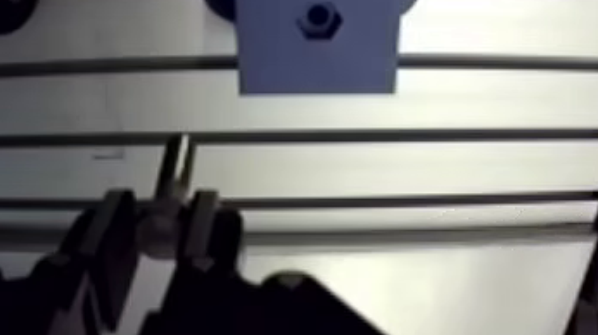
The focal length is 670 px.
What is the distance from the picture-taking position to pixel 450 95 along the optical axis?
1.291ft

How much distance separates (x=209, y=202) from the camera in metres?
0.165

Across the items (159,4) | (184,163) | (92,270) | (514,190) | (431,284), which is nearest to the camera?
(92,270)

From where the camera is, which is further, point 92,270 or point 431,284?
point 431,284

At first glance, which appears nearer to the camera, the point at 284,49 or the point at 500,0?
the point at 284,49

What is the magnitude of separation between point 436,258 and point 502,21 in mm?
170

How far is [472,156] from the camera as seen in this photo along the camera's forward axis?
41.7cm

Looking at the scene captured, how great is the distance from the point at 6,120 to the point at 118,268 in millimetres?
283

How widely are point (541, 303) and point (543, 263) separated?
0.042 meters

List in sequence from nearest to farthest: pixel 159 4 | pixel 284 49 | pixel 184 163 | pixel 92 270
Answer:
pixel 92 270, pixel 184 163, pixel 284 49, pixel 159 4

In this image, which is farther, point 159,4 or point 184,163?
point 159,4

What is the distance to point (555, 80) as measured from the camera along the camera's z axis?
39.0 cm

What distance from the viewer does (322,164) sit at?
0.416 metres

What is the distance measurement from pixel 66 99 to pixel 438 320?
0.307 m

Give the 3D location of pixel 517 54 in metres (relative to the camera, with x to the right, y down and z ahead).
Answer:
(0.131, -0.067, 0.379)

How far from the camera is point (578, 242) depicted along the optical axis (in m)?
0.445

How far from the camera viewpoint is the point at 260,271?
0.446m

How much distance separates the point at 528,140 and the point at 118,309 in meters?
0.329

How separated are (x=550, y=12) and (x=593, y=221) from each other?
173 mm

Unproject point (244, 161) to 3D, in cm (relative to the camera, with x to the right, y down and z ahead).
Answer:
(-3.4, -0.4, 41.4)

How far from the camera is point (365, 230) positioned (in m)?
0.447

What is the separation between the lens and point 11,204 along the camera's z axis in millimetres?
431

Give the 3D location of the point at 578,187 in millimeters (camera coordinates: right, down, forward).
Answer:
(194, 15, 433)
